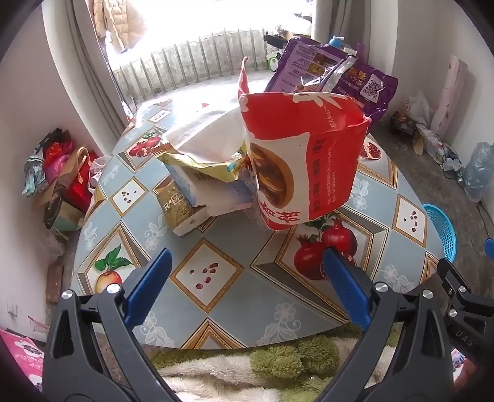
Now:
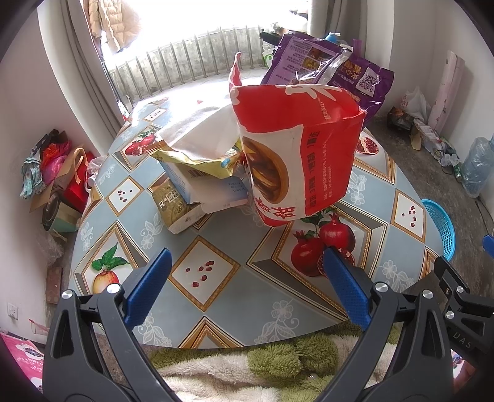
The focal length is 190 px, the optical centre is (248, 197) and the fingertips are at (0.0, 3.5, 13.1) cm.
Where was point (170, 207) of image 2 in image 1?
[175, 209]
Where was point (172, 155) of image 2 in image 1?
[178, 158]
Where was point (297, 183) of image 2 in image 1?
[301, 188]
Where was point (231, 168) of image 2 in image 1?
[237, 172]
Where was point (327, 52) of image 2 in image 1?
[332, 58]
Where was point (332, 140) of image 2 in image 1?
[337, 147]
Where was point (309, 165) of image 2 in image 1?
[314, 171]
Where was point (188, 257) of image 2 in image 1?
[192, 259]
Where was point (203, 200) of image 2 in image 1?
[209, 203]
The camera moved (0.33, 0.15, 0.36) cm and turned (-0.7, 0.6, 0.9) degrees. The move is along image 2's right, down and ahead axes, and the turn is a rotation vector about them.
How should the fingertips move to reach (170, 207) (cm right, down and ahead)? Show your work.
Match in image 1: (175, 209)
Lens distortion: small
Corrected for the turn = (175, 209) rotated by (0.7, -0.6, -0.9) degrees = (173, 208)
Shift in x = 173 - 170 = 3 px, too small to triangulate
Estimated depth ≈ 23.6 cm
Right of the camera ≈ -10.2 cm
Down from the camera ≈ 1.4 cm
From the fingertips = (right, down, depth) - fingertips = (-10.2, 1.4, 23.6) - (0.0, 3.5, 13.1) = (-10.2, -2.1, 10.5) cm
Would the fingertips close on that exact spot? no
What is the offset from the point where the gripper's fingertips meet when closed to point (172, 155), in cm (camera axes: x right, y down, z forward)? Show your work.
Match in image 1: (178, 158)
Lens distortion: small
Corrected for the turn = (178, 158) rotated by (0.7, -0.6, -0.9) degrees = (175, 157)
Shift in x = 175 - 172 = 3 px, too small to triangulate
Estimated depth ≈ 19.9 cm
Right of the camera ≈ -8.5 cm
Down from the camera ≈ -4.8 cm
From the fingertips = (right, down, depth) - fingertips = (-8.5, -4.8, 19.9) - (0.0, 3.5, 13.1) = (-8.5, -8.3, 6.8) cm
Would the fingertips close on that exact spot? no
